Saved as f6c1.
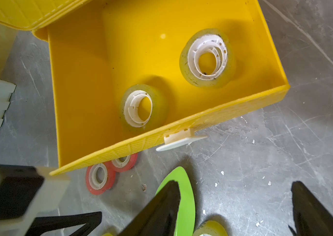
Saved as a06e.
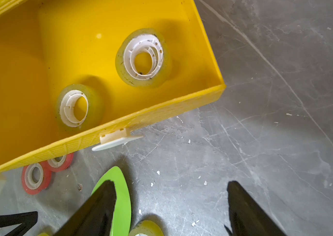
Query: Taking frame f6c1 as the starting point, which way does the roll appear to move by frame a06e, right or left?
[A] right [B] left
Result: [B] left
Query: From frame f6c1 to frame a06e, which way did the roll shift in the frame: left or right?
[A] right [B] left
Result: [B] left
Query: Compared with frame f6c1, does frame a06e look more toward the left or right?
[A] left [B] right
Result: [B] right
